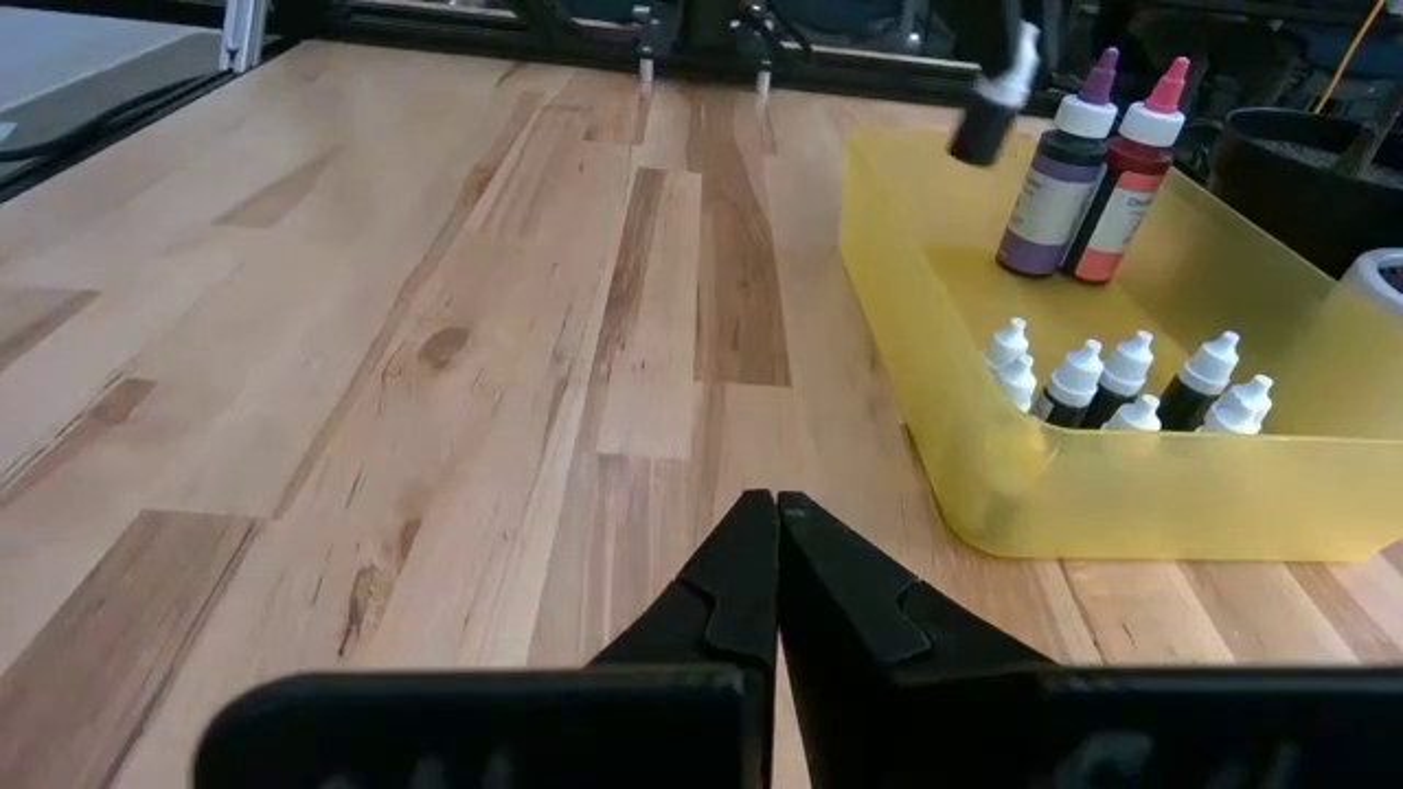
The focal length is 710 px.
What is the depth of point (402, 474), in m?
0.25
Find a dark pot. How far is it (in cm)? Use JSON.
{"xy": [1327, 211], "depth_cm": 31.6}
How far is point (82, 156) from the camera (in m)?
0.42
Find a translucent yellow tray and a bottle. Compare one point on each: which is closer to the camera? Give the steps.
Translucent yellow tray: pixel (1048, 492), depth ≈ 22.6 cm
Bottle: pixel (1068, 161), depth ≈ 37.1 cm
Compare the depths: 22.6 < 37.1
Answer: translucent yellow tray
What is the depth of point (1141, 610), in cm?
23.7
